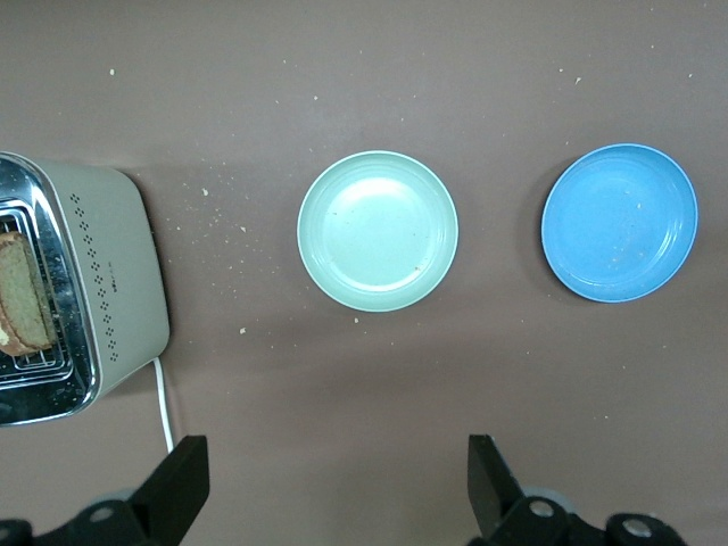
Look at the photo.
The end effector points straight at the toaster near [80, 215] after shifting 10.3in to the left and 3.9in up.
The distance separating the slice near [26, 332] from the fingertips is 13.7in.
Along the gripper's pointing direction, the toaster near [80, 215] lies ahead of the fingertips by 10.1in.
